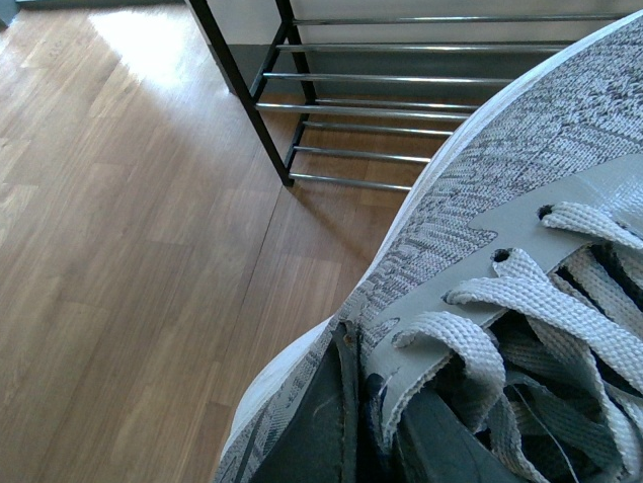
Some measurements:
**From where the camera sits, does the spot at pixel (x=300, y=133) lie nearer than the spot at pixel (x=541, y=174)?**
No.

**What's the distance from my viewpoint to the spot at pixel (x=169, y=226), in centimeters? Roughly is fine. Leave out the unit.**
78

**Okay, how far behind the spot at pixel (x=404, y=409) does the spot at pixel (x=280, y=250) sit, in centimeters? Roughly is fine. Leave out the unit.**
63

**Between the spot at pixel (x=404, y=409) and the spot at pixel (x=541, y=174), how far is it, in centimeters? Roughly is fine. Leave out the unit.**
7

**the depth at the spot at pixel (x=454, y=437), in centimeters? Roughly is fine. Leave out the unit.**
6

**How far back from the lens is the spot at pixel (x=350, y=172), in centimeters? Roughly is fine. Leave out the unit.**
73

